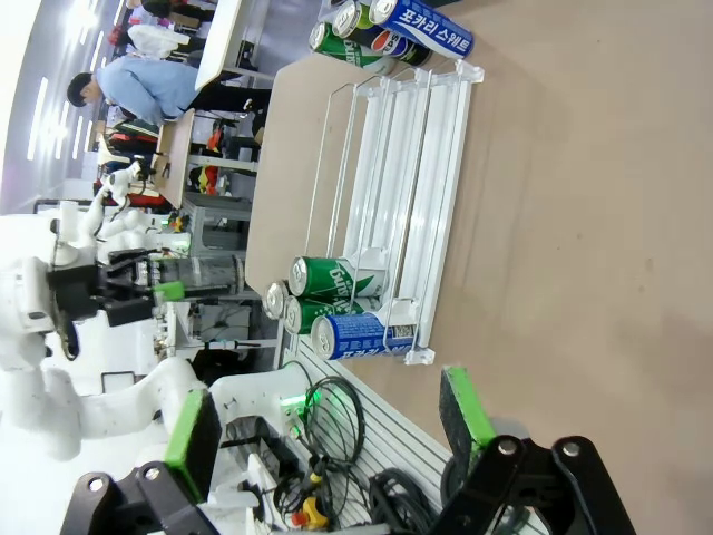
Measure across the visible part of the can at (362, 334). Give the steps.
Actual size ≈ 13.1 cm
Edge pixels: (311, 338), (414, 332)
Apparent size = sqrt((414 - 311)^2 + (338 - 332)^2) = 103 px
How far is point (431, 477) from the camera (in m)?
0.692
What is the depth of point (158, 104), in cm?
214.5
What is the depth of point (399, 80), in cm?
57.7
